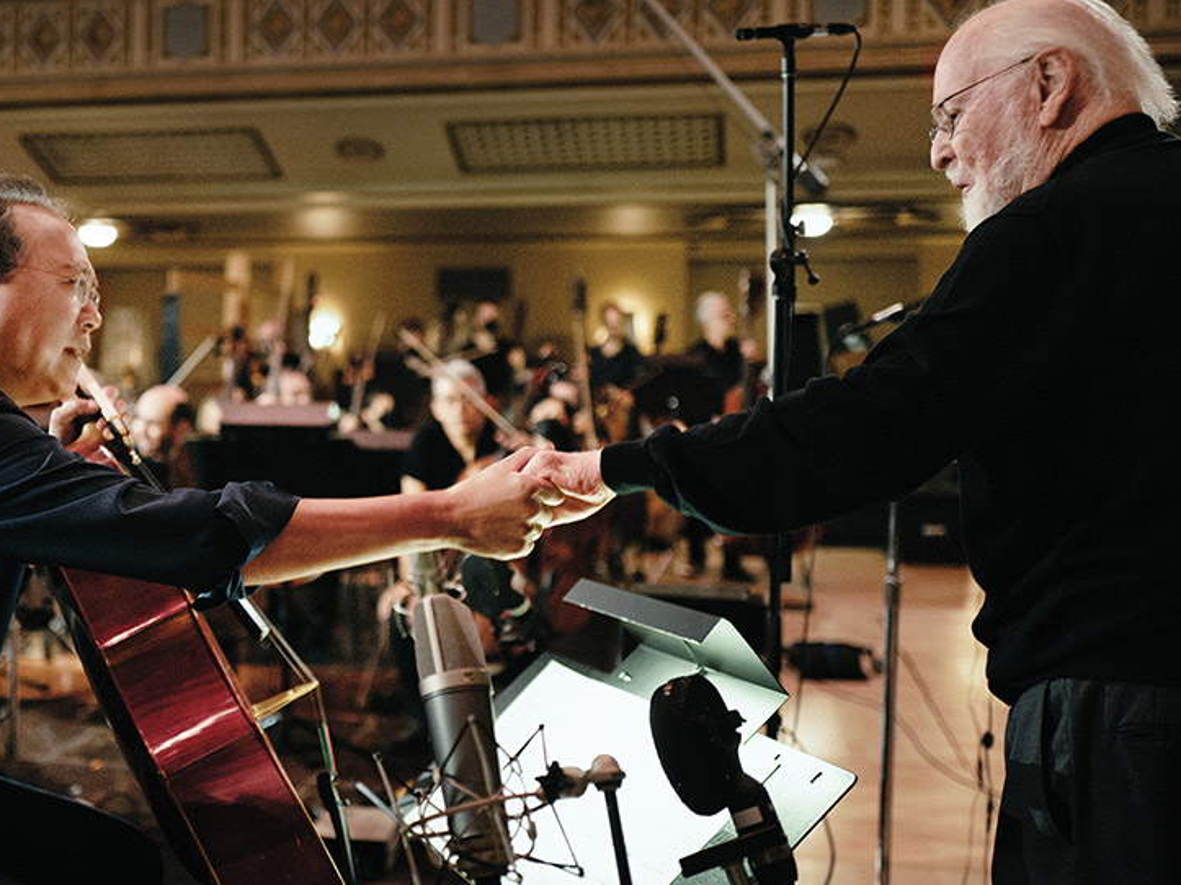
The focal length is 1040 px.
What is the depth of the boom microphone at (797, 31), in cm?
265.2
